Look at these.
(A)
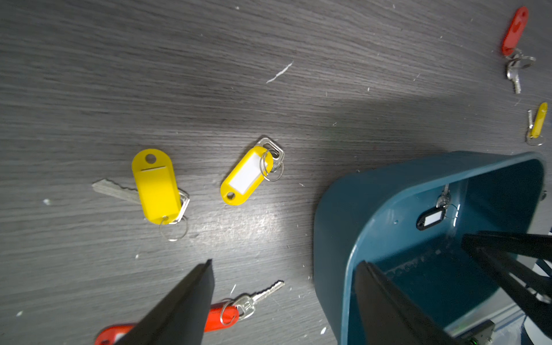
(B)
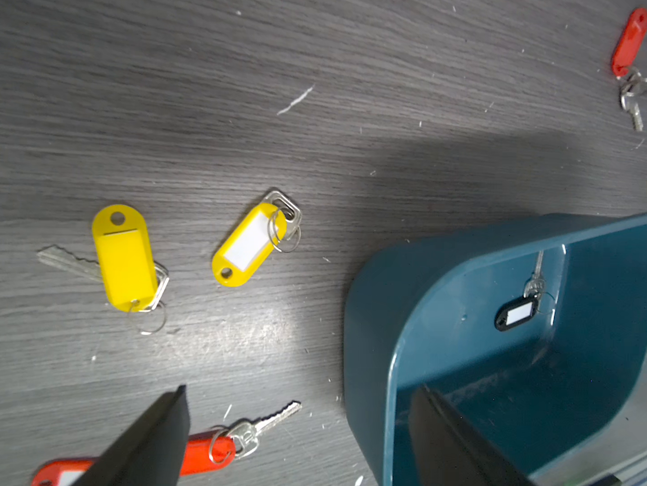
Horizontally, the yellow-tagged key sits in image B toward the left.
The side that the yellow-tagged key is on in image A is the left.
